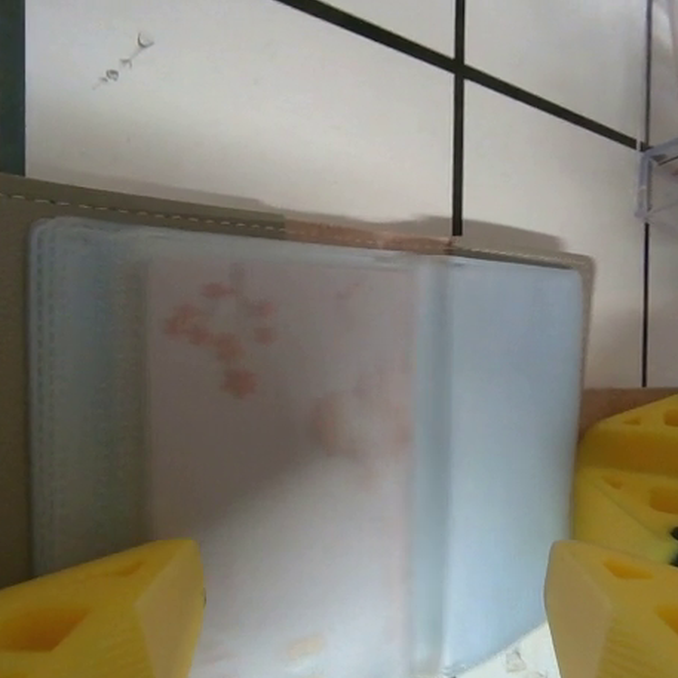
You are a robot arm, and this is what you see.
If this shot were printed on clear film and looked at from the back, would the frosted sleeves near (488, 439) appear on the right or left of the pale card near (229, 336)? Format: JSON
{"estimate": "left"}

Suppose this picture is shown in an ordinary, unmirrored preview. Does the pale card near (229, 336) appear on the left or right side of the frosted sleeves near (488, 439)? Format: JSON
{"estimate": "left"}

